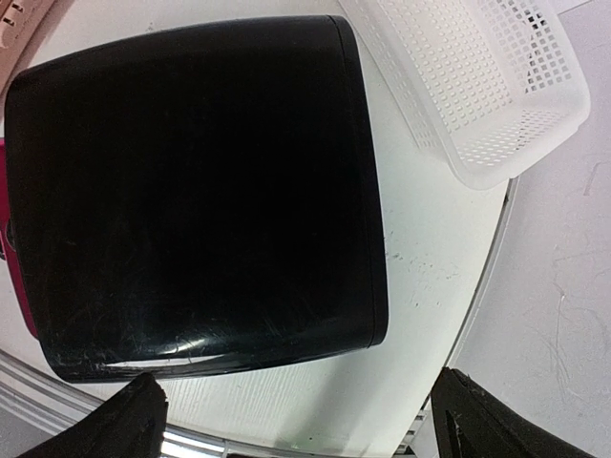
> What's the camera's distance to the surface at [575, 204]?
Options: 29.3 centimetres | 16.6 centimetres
29.3 centimetres
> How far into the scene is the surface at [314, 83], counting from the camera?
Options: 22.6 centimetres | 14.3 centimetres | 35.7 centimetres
14.3 centimetres
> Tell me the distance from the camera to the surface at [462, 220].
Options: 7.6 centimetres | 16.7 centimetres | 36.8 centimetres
36.8 centimetres
